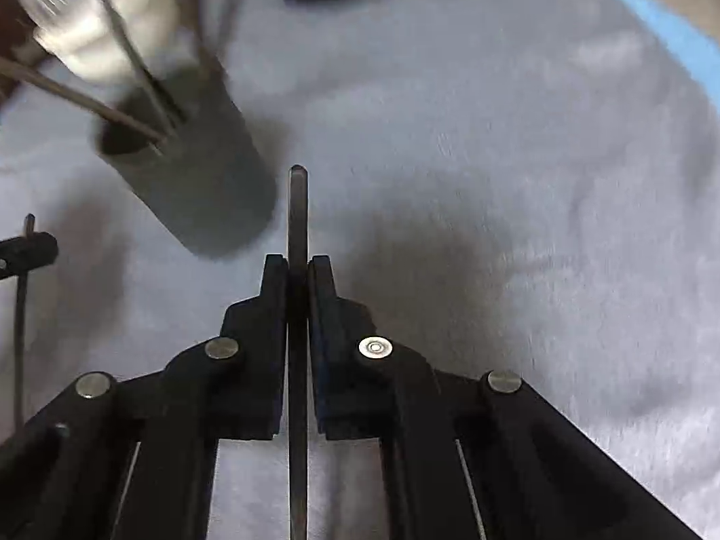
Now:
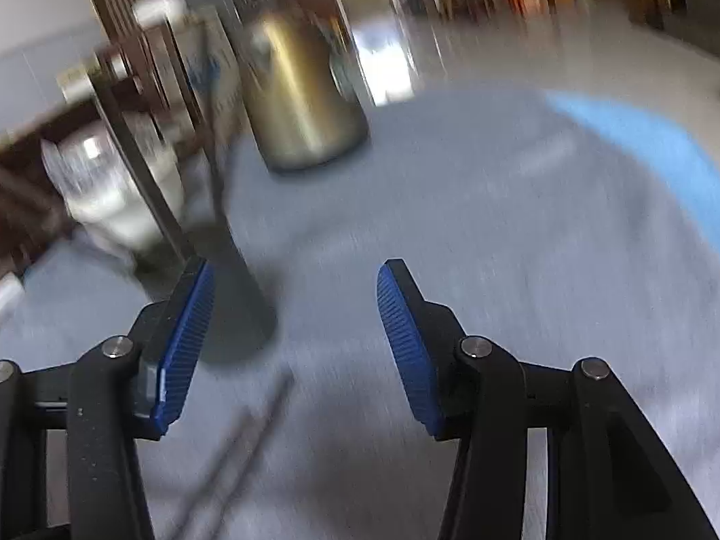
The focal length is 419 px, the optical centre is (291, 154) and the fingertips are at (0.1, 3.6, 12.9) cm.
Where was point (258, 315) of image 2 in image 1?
[256, 195]
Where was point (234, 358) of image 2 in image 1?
[227, 243]
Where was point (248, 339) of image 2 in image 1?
[244, 224]
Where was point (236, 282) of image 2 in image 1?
[233, 151]
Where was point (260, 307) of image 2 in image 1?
[259, 178]
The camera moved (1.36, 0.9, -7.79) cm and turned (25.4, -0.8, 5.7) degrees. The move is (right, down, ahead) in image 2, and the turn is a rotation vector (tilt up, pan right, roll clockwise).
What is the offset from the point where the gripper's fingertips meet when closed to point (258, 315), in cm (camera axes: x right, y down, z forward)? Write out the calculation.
Same point in image 1: (256, 195)
Lens distortion: too large to triangulate
Depth by eye: about 29.0 cm
Right of the camera: about -2.4 cm
Down from the camera: about 11.8 cm
From the fingertips = (right, down, depth) - fingertips = (-2.4, 11.8, 29.0) - (0.1, 3.6, 12.9) = (-2.5, 8.2, 16.1) cm
Would closing now pinch that exact spot? no
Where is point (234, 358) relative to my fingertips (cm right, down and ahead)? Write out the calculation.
Same point in image 1: (227, 243)
Lens distortion: too large to triangulate
Depth by eye: about 27.7 cm
Right of the camera: about -4.2 cm
Down from the camera: about 14.9 cm
From the fingertips = (right, down, depth) - fingertips = (-4.2, 14.9, 27.7) - (0.1, 3.6, 12.9) = (-4.3, 11.3, 14.8) cm
Would closing now pinch that exact spot? no
